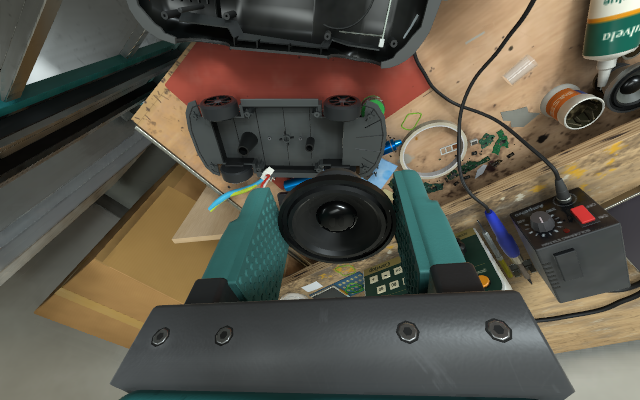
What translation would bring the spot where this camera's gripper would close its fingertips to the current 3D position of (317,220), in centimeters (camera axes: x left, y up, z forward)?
(0.9, -0.6, 0.2)

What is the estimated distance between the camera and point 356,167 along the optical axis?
1.152ft

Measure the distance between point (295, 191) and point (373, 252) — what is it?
5.5 centimetres

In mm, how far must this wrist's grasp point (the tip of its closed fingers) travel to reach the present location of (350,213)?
9

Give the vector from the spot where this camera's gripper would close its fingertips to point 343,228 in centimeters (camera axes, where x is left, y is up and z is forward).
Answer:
(-0.4, -1.0, 0.0)

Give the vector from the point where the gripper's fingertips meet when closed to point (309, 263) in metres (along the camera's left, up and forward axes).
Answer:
(0.027, -0.113, 0.357)

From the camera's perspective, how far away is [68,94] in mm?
451

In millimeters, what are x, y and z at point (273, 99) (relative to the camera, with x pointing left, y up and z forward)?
(49, 106, 277)

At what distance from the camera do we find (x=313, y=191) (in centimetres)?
11.4

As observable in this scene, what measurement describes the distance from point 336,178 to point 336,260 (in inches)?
2.17

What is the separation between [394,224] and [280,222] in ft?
0.178

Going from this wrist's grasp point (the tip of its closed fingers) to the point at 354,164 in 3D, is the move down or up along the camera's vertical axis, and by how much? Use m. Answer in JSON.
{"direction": "up", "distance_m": 0.048}

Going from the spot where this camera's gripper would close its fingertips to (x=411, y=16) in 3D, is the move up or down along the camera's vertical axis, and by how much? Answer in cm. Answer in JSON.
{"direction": "up", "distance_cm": 15.9}

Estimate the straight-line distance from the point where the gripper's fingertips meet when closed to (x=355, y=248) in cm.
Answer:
2.5

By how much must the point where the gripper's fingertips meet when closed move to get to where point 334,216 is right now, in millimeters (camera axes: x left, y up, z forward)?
(1, -3, -5)

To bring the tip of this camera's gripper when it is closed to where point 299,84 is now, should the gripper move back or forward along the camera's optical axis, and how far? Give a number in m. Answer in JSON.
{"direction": "forward", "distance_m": 0.155}

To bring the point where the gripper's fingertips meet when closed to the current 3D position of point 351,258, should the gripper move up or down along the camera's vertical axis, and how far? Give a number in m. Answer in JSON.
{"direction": "down", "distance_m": 0.027}

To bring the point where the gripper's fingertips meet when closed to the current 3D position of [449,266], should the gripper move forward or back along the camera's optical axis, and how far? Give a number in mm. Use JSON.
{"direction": "back", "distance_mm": 59}

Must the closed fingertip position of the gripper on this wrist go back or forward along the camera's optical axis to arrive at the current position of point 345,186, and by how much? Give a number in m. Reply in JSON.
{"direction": "back", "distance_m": 0.019}

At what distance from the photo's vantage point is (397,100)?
0.291 metres
